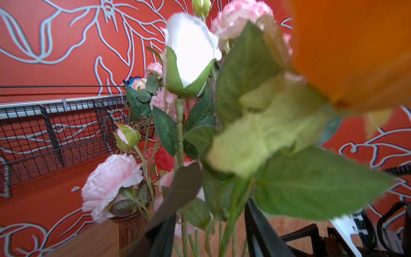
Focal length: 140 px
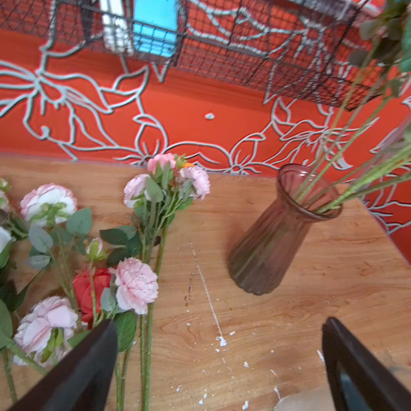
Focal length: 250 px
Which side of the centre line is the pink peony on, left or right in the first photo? Left
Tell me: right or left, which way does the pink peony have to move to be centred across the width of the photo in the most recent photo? Right
